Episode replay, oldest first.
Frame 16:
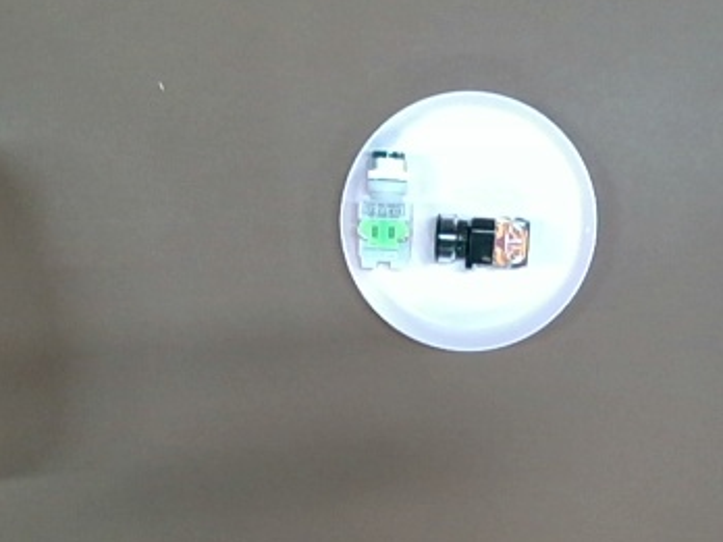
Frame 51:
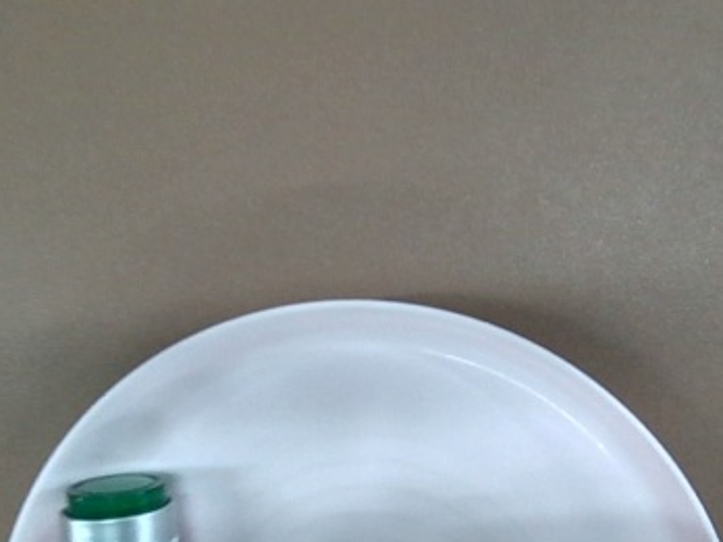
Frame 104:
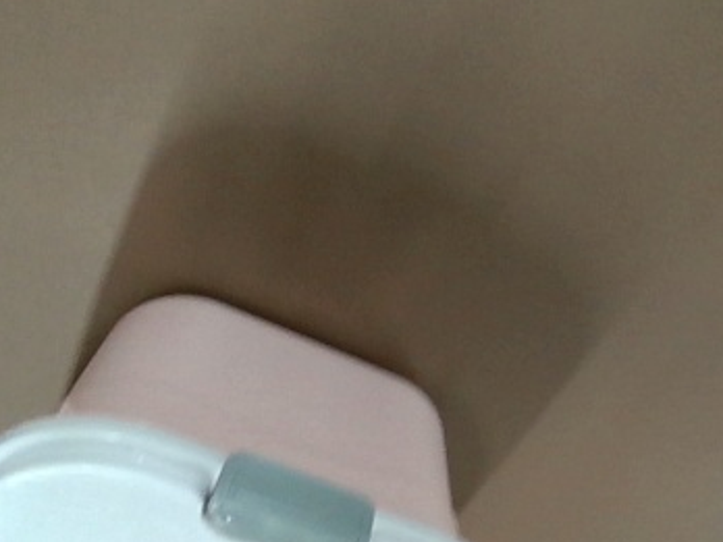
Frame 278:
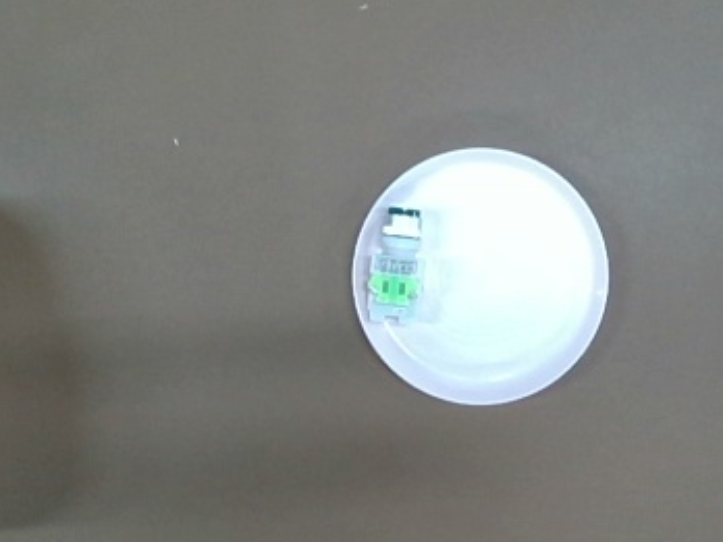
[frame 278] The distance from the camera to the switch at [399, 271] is 57.4 cm.
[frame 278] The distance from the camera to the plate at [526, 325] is 58.4 cm.
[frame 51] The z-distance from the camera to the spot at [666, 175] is 19.6 cm.
